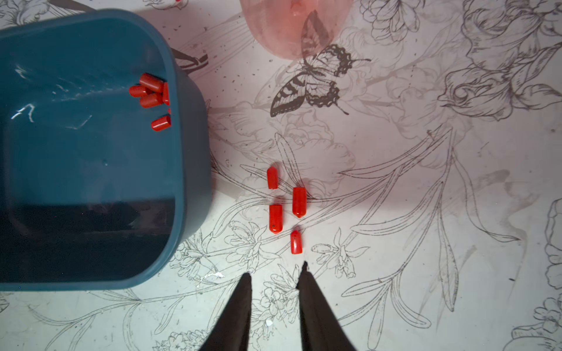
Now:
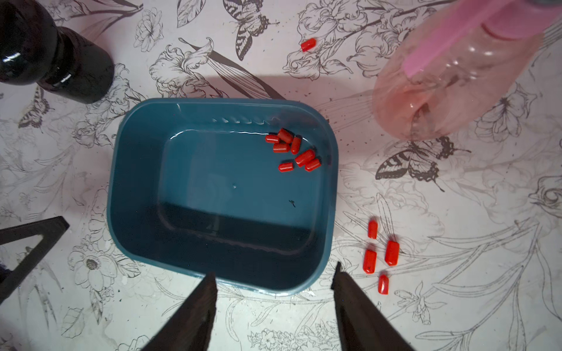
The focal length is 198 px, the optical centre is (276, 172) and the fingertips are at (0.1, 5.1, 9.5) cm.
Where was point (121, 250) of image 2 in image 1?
out of view
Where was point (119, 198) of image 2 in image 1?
out of view
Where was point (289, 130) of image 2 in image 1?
[155, 74]
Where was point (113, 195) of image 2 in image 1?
out of view
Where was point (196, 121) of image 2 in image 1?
[38, 86]
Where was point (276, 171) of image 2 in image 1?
[151, 131]
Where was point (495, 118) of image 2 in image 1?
[391, 14]
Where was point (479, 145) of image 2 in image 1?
[378, 50]
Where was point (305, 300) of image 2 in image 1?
[212, 285]
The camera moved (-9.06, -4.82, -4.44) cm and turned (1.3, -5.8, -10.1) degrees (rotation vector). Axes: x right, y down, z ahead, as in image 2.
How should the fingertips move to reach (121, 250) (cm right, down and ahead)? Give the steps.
Match in image 1: out of view, so can't triangulate
Depth by eye ≈ 21.4 cm
Right of the camera ≈ -16.7 cm
Down from the camera ≈ 7.9 cm
Offset = (right, down, depth) - fingertips = (-16.7, 7.9, 21.4) - (0.1, 5.1, 9.5) = (-16.8, 2.8, 11.9) cm
Between the fingers? no
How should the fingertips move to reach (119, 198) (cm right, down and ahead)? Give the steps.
Match in image 1: out of view, so can't triangulate
Depth by eye ≈ 23.2 cm
Right of the camera = (x - centre x) * depth / focal length = (119 - 276) * 23.2 / 198 = -18.4 cm
Down from the camera = (y - centre y) * depth / focal length = (198 - 172) * 23.2 / 198 = 3.0 cm
Offset = (right, down, depth) - fingertips = (-18.4, 3.0, 23.2) - (0.1, 5.1, 9.5) = (-18.5, -2.1, 13.7) cm
Between the fingers? no
